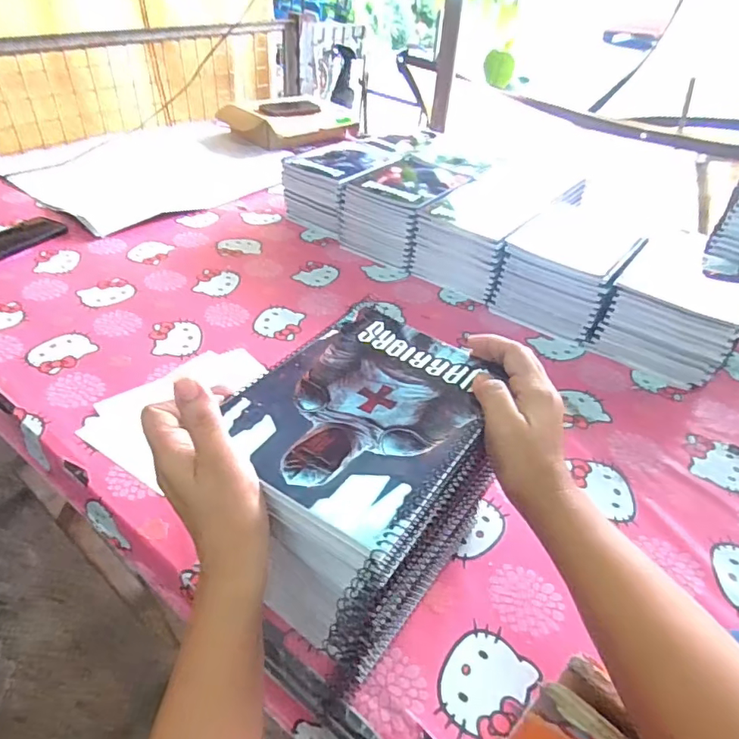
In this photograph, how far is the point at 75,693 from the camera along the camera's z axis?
1.201 meters

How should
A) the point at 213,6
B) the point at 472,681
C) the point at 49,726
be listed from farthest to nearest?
the point at 213,6 > the point at 49,726 > the point at 472,681

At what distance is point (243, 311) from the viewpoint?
796mm

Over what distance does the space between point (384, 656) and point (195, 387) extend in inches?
11.12

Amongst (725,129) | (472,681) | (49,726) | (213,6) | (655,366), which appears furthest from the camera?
(213,6)

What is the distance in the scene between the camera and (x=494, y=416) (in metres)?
0.348

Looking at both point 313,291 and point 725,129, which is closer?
point 313,291

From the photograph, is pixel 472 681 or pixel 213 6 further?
pixel 213 6

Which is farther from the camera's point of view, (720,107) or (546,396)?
(720,107)

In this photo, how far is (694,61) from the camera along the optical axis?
1594 mm

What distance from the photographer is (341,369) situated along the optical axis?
38.9 centimetres

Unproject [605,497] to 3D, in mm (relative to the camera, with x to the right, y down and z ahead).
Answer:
(260, 141, 569)

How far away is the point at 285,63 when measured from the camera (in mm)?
1787

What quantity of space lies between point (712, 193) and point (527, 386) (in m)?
1.643

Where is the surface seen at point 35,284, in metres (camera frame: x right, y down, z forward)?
(-0.520, -0.133, 0.805)

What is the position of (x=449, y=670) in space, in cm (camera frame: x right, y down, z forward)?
(6.4, 24.3, 41.7)

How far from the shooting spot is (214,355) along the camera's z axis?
0.712 meters

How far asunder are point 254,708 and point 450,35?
172.5 cm

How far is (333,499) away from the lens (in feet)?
0.979

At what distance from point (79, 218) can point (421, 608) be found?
36.06 inches

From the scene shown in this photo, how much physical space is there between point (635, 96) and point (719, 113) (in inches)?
10.95

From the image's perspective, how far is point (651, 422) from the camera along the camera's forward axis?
673 mm

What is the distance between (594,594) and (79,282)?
0.844m
